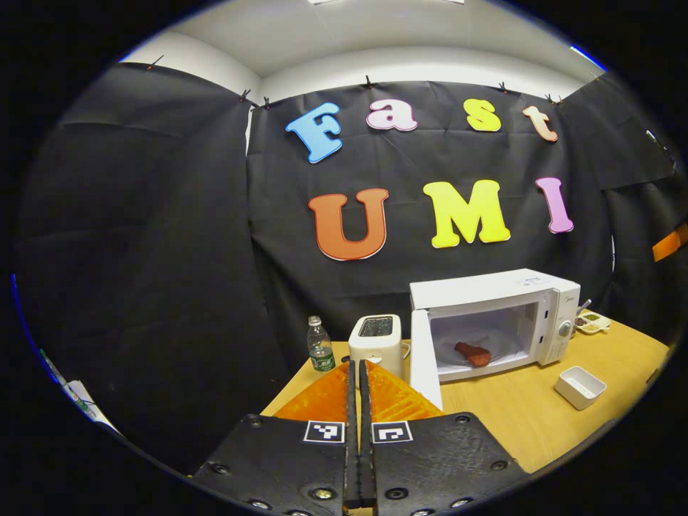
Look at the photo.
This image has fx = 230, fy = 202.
1. how far the bottle located at (x=319, y=345) from the food located at (x=472, y=353)
I need it in m. Tell me briefly.
~0.36 m
2. The microwave oven located at (x=494, y=319) or the toaster located at (x=375, y=338): which one is farther away from the camera? Tell me briefly.
The microwave oven sits farther back.
3. Determine the distance from the microwave oven located at (x=494, y=319) to pixel (x=214, y=120). I need it in m. Tell me briefly.
Best guess: 1.31 m.
